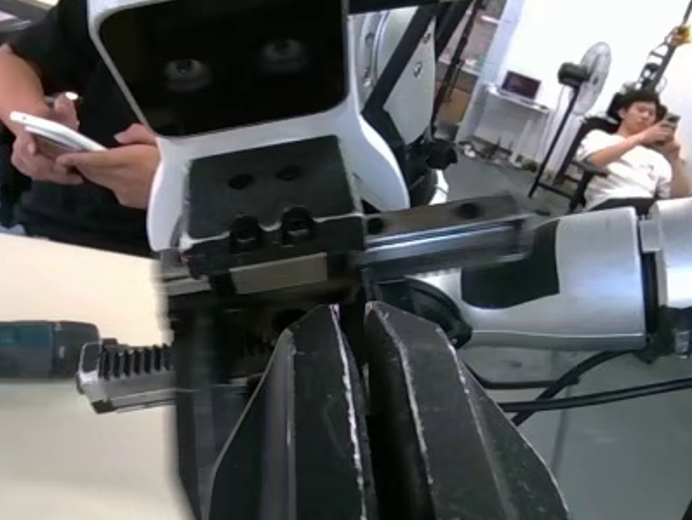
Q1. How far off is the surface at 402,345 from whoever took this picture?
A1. Roughly 8.0 cm.

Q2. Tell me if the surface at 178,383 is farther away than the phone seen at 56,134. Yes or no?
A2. no

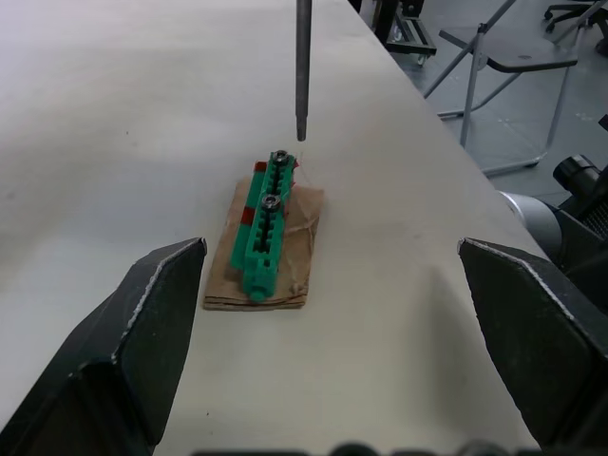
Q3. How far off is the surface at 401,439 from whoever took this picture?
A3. Roughly 7.7 cm.

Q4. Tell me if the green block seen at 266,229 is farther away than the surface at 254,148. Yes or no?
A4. no

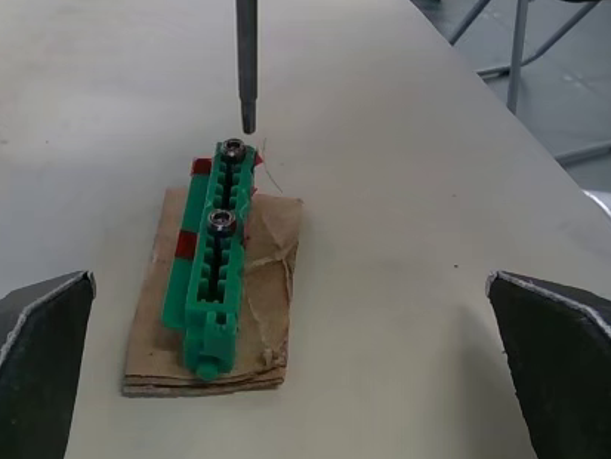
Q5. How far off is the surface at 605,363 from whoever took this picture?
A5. Roughly 7.2 cm.

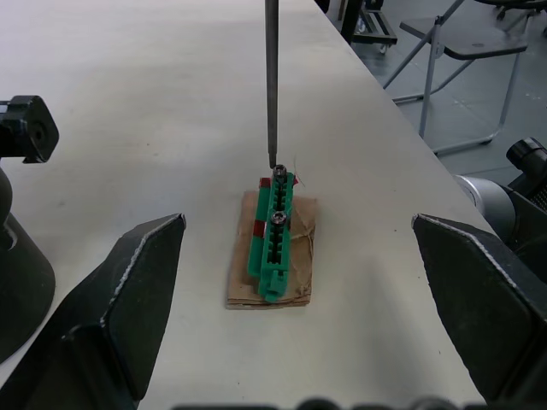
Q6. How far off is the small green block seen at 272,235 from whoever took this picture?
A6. Roughly 10.8 cm.

